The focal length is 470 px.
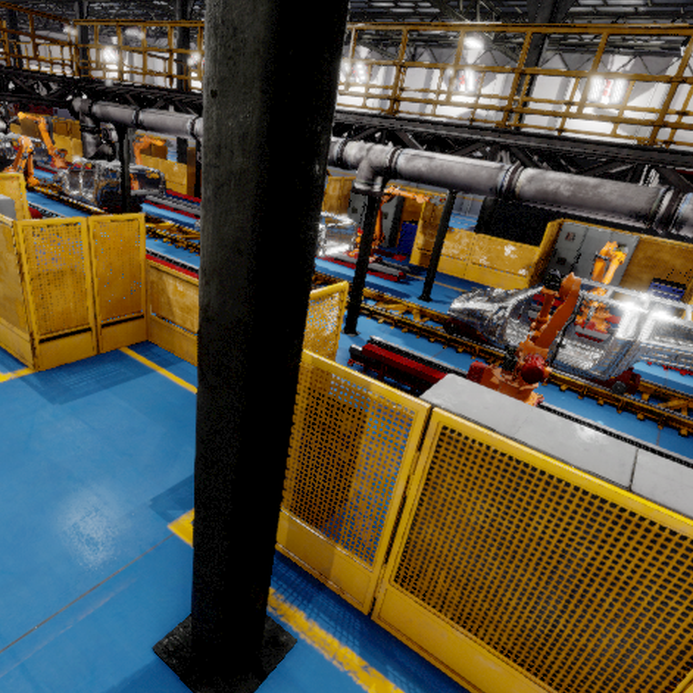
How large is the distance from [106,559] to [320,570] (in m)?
2.03

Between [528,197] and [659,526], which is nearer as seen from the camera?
[659,526]

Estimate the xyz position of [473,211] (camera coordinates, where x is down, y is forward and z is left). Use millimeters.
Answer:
(-8651, 31887, -8015)

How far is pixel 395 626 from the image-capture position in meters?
4.06

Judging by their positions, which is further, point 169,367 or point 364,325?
point 364,325

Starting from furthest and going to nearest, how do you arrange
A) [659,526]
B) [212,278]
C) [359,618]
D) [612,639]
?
[359,618] → [612,639] → [659,526] → [212,278]

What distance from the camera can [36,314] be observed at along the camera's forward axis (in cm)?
656

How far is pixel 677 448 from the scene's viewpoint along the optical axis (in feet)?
26.6

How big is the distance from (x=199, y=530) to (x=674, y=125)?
7585mm

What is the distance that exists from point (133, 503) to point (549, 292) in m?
6.49

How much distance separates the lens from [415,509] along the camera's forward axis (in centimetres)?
361

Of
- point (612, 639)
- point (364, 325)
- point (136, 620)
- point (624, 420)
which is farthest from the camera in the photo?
point (364, 325)

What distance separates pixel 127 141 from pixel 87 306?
25.1 ft

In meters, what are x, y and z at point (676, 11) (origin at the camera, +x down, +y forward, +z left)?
(-12.02, 18.88, -11.75)

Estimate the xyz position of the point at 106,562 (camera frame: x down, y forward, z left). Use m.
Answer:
(2.04, 4.13, 2.26)

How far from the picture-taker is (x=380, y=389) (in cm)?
347

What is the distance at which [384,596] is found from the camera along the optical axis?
403cm

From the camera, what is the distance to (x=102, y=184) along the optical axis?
1549 centimetres

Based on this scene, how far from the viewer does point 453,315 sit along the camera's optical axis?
34.6 feet

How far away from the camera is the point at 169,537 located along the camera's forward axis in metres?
4.53

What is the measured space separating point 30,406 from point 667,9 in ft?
79.1

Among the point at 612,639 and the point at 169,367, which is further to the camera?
the point at 169,367

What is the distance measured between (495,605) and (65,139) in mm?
32312
